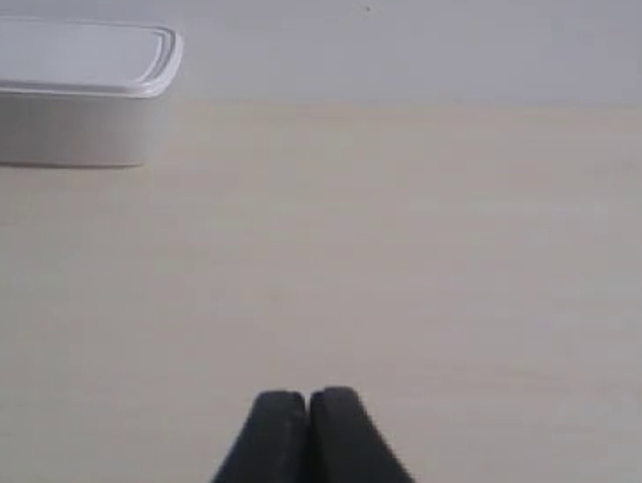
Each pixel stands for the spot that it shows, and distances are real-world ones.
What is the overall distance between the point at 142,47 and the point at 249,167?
119mm

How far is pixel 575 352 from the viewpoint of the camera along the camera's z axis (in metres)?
0.453

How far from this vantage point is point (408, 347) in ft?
1.477

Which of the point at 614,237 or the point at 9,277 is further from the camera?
the point at 614,237

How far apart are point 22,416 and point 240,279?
146mm

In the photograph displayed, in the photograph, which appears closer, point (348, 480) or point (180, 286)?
point (348, 480)

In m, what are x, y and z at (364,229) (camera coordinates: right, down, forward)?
(0.027, -0.007, 0.547)

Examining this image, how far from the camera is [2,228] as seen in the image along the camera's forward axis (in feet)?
1.724

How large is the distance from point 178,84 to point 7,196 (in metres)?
0.191

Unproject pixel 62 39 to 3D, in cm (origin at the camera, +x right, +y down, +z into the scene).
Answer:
(-18.8, -14.7, 63.0)

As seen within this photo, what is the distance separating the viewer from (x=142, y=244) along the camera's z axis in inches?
20.50

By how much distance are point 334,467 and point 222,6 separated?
0.607 m

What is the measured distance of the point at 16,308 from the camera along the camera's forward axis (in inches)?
18.14

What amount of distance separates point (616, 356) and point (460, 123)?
0.287 m

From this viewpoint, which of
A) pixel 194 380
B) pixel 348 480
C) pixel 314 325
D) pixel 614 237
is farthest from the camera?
pixel 614 237

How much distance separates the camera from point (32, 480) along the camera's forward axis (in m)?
0.363

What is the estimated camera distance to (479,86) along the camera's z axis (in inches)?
27.88

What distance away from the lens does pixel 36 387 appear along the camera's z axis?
1.343 feet

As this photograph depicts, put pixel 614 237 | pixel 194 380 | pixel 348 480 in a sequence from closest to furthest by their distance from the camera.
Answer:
1. pixel 348 480
2. pixel 194 380
3. pixel 614 237

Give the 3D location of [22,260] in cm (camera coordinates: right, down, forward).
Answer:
(-17.2, 1.1, 49.9)

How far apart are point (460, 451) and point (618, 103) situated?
430mm

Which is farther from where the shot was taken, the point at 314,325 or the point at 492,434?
the point at 314,325

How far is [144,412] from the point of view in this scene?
40.0cm
